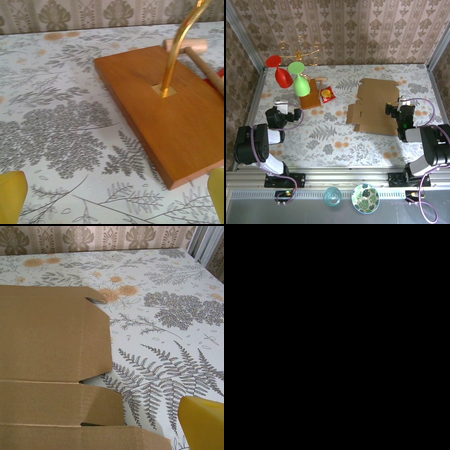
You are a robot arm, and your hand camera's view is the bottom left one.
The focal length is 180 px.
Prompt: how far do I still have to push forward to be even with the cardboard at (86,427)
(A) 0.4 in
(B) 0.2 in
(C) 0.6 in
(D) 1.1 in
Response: (D)

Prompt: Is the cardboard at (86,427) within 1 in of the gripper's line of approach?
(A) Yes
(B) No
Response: (B)

